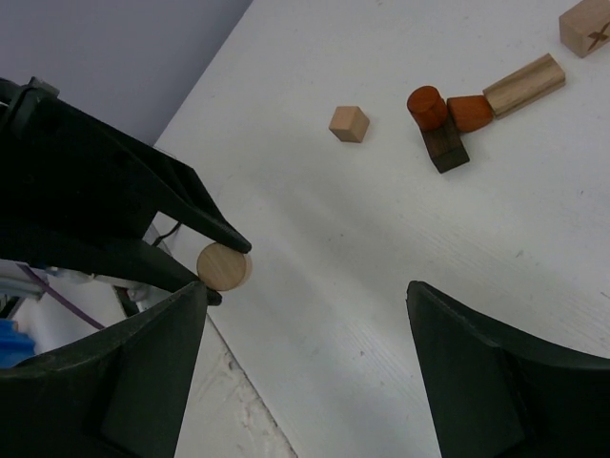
**Answer true or false: in the wrist camera view, the gripper is to the left of the orange-brown wedge.**
True

**If the tan bar were moved halfway toward the orange cylinder at (427, 104), would it then be left of the orange cylinder at (427, 104) in the camera's view?**
No

**Were the wrist camera rolled upside down about its lens axis, would the orange-brown wedge show up to the left or right of the tan cube at (348, 124)?**
Left

**If the gripper were directly over the orange cylinder at (427, 104) but should be over the tan bar, which way should it shift to correct the error, left or right?**
Right

**To nudge the dark block at (445, 150) with the gripper, which way should the gripper head, left or right, from the camera's view?**
Right

**Which would survive longer if the image were gradually cropped from the left: the dark block at (445, 150) or the tan cube at (348, 124)?**
The dark block

